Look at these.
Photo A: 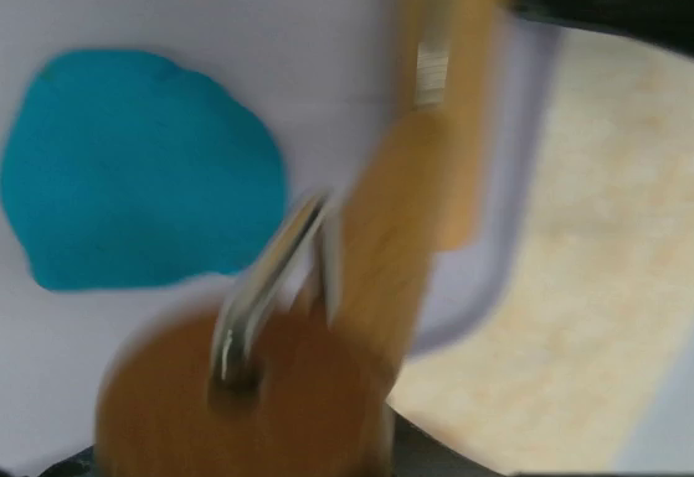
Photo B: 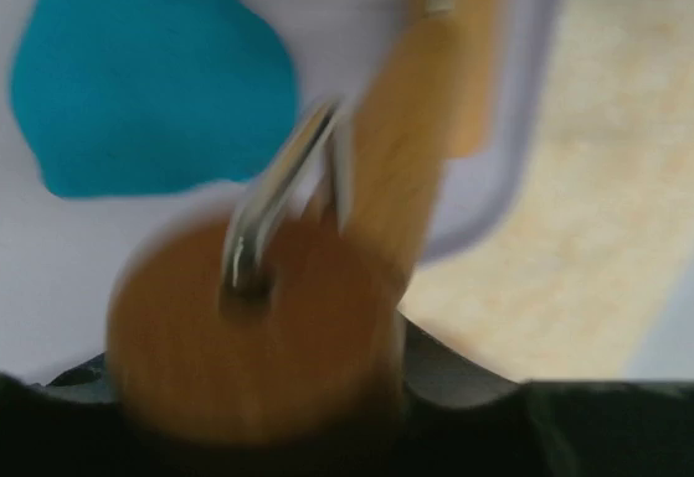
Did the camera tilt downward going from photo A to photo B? yes
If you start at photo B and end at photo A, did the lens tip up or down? up
